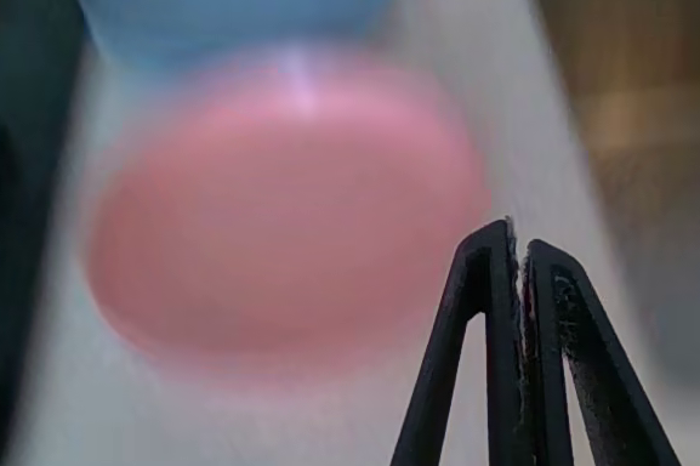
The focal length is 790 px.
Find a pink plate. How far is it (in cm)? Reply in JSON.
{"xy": [295, 199], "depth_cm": 43.0}
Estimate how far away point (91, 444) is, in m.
0.352
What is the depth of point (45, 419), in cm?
36.1
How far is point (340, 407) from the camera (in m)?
0.353
